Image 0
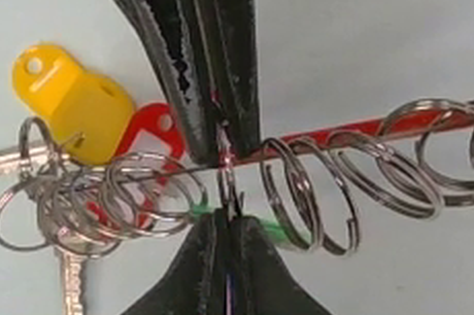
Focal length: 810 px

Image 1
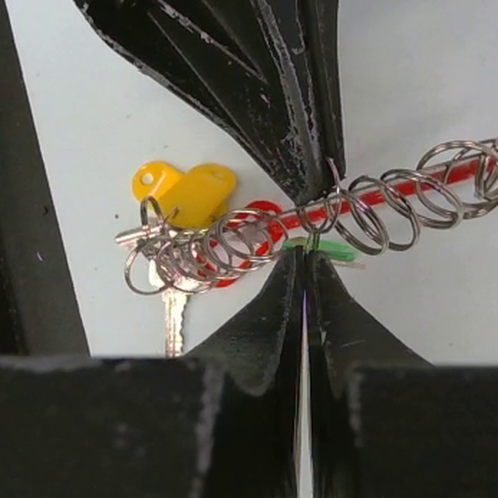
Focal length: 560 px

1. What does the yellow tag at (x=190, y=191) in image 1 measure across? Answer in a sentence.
Width-wise, the yellow tag at (x=190, y=191) in image 1 comes in at 0.027 m.
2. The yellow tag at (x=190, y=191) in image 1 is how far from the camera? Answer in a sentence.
The yellow tag at (x=190, y=191) in image 1 is at a depth of 0.258 m.
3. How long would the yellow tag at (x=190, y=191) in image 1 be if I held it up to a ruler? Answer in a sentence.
A ruler laid along the yellow tag at (x=190, y=191) in image 1 would read about 0.045 m.
